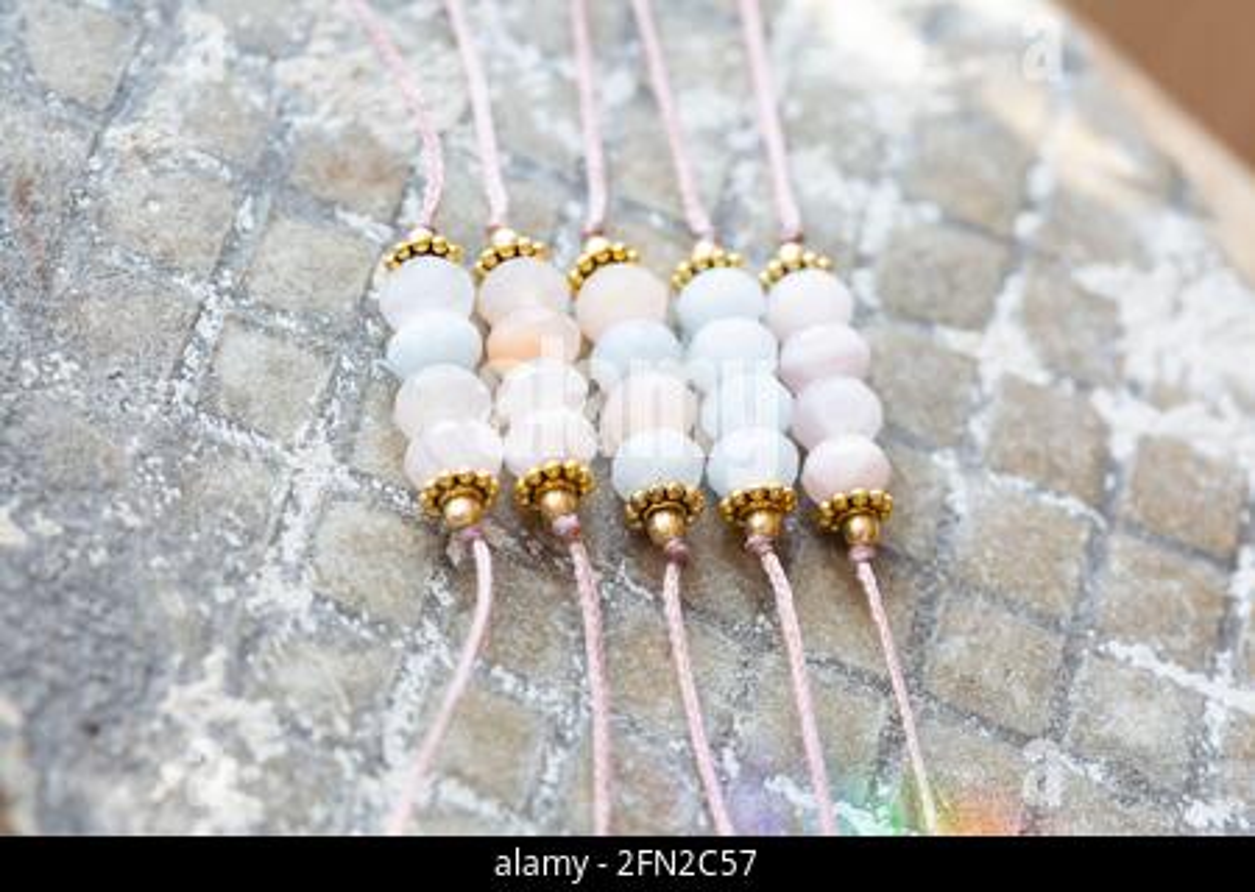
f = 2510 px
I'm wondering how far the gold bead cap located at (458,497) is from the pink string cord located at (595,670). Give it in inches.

about 0.7 in

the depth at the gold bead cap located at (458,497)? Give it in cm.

about 20.8 cm

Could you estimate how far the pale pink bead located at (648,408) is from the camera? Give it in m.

about 0.217 m

